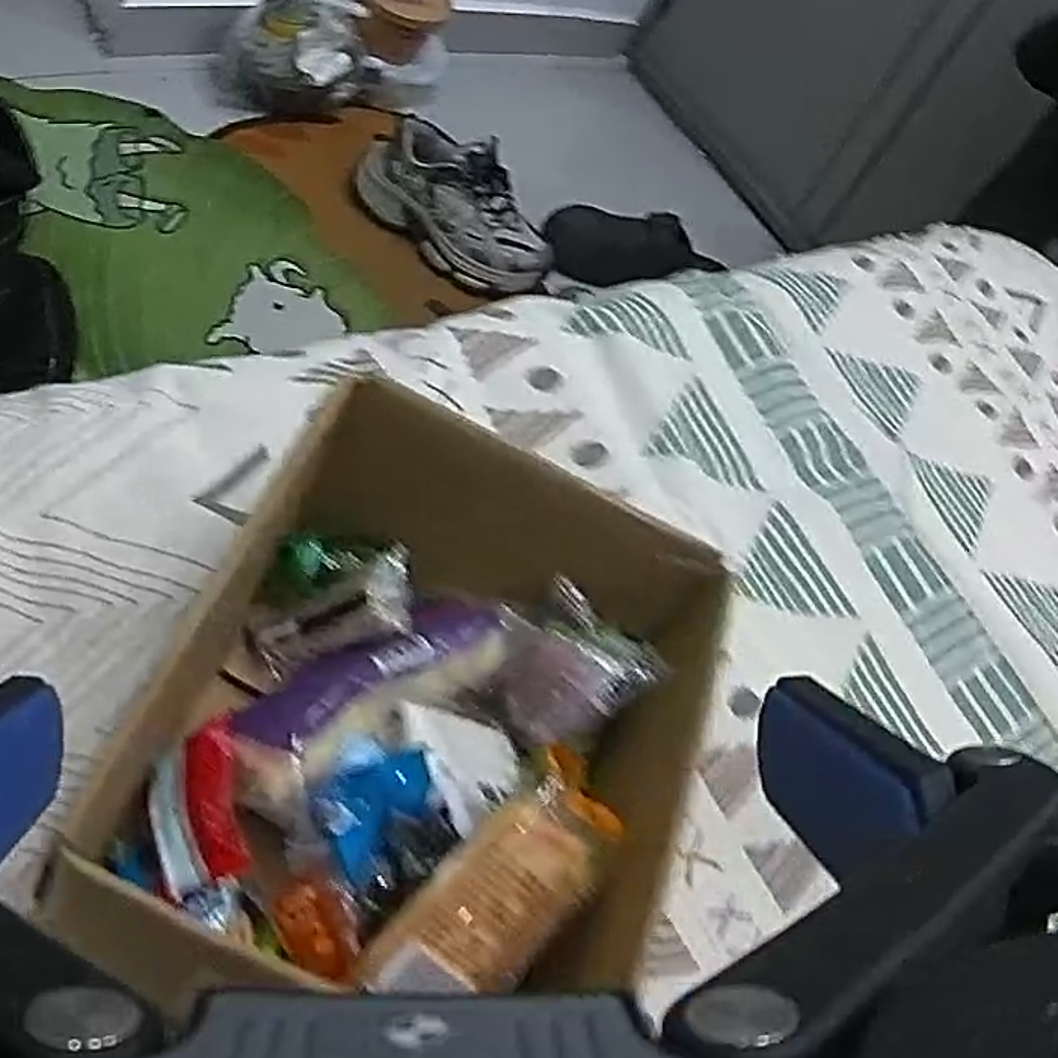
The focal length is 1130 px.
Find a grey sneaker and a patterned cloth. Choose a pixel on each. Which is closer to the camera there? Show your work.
Grey sneaker: pixel (430, 186), depth ≈ 126.3 cm
Patterned cloth: pixel (859, 417), depth ≈ 61.6 cm
Comparison: 61.6 < 126.3
Answer: patterned cloth
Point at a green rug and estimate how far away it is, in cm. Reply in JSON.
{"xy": [180, 246], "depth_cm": 117.7}
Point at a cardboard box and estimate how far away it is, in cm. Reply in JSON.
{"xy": [489, 519], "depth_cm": 40.0}
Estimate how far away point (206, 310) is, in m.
1.126
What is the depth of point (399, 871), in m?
0.305
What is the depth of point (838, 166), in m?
1.557
